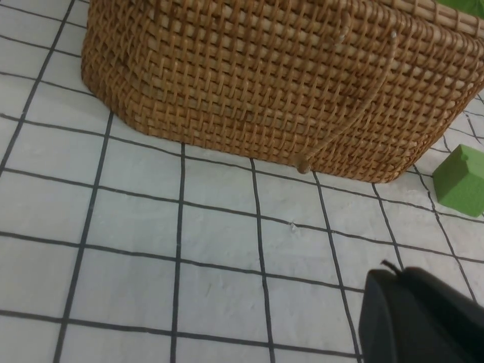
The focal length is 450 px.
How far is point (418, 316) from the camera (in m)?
0.09
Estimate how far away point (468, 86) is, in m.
0.27
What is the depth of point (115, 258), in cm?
22.6
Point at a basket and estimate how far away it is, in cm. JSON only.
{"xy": [275, 80], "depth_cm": 25.0}
